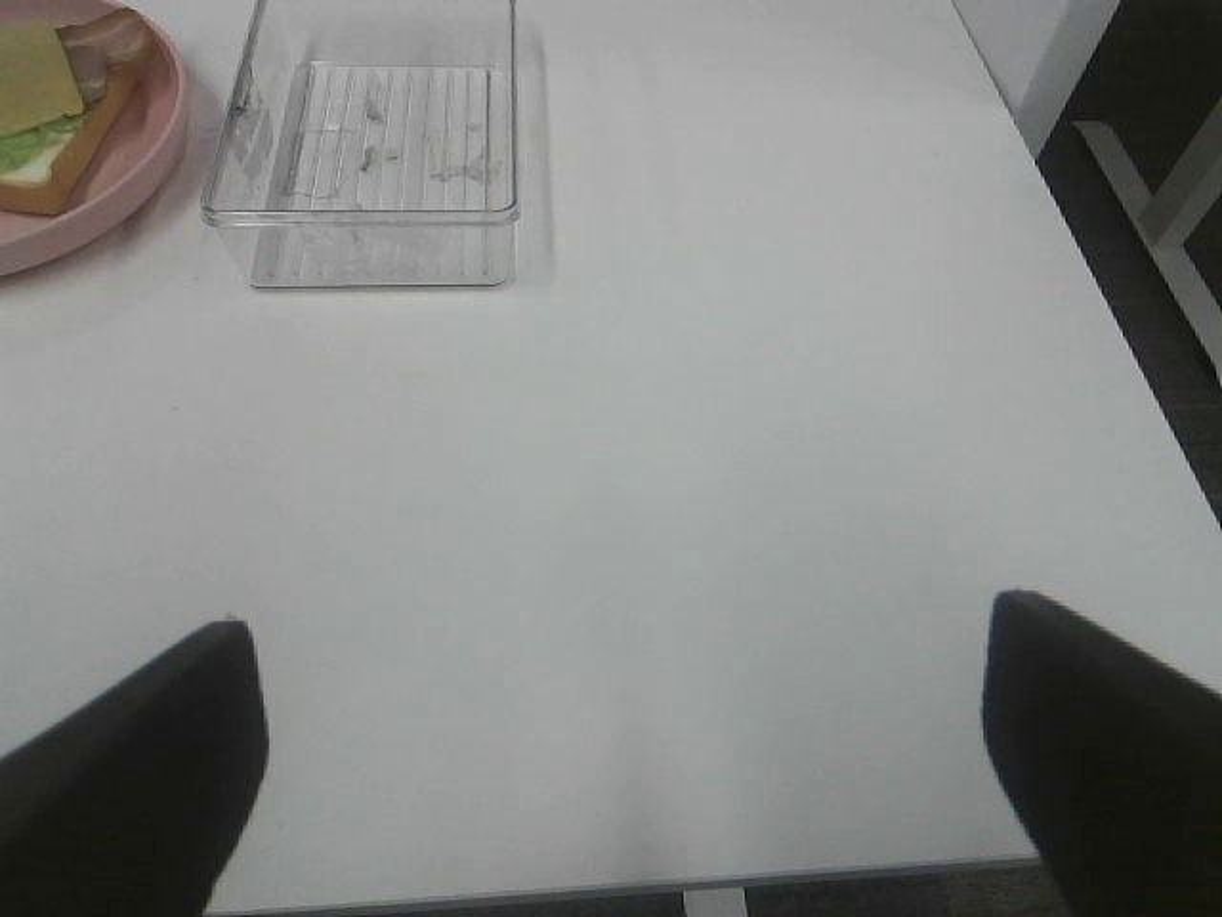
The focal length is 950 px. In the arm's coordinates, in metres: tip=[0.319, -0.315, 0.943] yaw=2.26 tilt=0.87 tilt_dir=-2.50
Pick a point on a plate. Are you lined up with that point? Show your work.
Plate: at (115, 191)
Where the gripper would land if it went straight down: (558, 842)
Gap right in the image ≈ -0.202 m
Gap up in the image ≈ 0.269 m
Image right, in the arm's axes = (cos(yaw), sin(yaw)) = (cos(2.26), sin(2.26)) = (-0.636, 0.772)
Image up, in the arm's axes = (-sin(yaw), cos(yaw)) = (-0.772, -0.636)
Move = gap right × image right + gap up × image up = -0.202 × (-0.636, 0.772) + 0.269 × (-0.772, -0.636) = (-0.079, -0.327) m
New position = tip + move = (0.319, -0.315) + (-0.079, -0.327) = (0.240, -0.642) m
Length of the move = √((-0.079)² + (-0.327)²) = 0.336 m
Lined up (within 0.02 m)? 0.336 ≥ 0.02, so no
